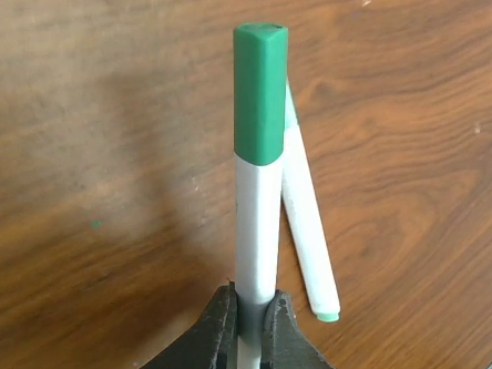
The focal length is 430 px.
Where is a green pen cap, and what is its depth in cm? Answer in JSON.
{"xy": [259, 42], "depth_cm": 9.0}
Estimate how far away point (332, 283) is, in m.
0.196
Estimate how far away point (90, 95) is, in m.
0.124
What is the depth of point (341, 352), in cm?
22.6
